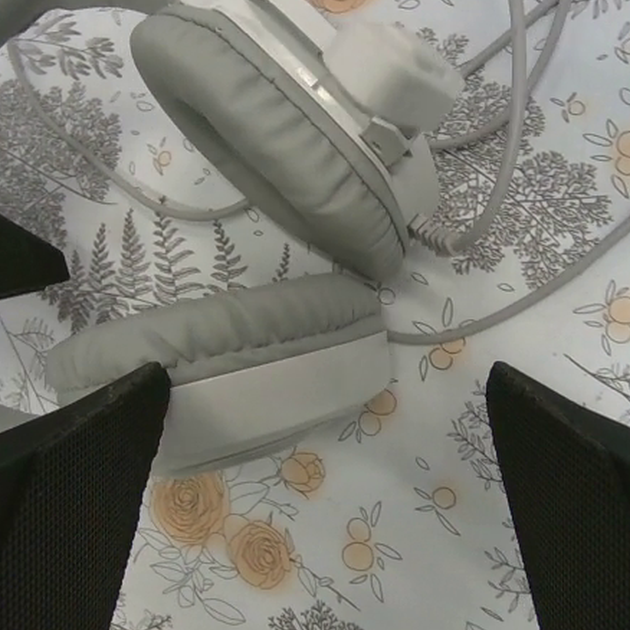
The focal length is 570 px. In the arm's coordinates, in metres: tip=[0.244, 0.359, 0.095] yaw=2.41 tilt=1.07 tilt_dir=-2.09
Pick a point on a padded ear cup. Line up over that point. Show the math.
Padded ear cup: pixel (248, 117)
Going straight down, the gripper lands at: (360, 379)
Gap right in the image ≈ -0.015 m
Gap up in the image ≈ 0.067 m
Image right, in the arm's axes = (cos(yaw), sin(yaw)) = (cos(2.41), sin(2.41)) = (-0.744, 0.668)
Image up, in the arm's axes = (-sin(yaw), cos(yaw)) = (-0.668, -0.744)
Move = gap right · image right + gap up · image up = -0.015 · (-0.744, 0.668) + 0.067 · (-0.668, -0.744) = (-0.034, -0.060) m
Goal = tip + move = (0.244, 0.359) + (-0.034, -0.060) = (0.210, 0.299) m
Length of the move = √((-0.034)² + (-0.060)²) = 0.069 m
Lined up before the move (within 0.02 m)? 0.069 ≥ 0.02, so no
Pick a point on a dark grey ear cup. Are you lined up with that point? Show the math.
Dark grey ear cup: pixel (225, 332)
Going straight down, the gripper lands at: (360, 379)
Gap right in the image ≈ -0.025 m
Gap up in the image ≈ 0.011 m
Image right, in the arm's axes = (cos(yaw), sin(yaw)) = (cos(2.41), sin(2.41)) = (-0.744, 0.668)
Image up, in the arm's axes = (-sin(yaw), cos(yaw)) = (-0.668, -0.744)
Move = gap right · image right + gap up · image up = -0.025 · (-0.744, 0.668) + 0.011 · (-0.668, -0.744) = (0.011, -0.025) m
Goal = tip + move = (0.244, 0.359) + (0.011, -0.025) = (0.255, 0.334) m
Length of the move = √(0.011² + (-0.025)²) = 0.027 m
Lined up (within 0.02 m)? 0.027 ≥ 0.02, so no
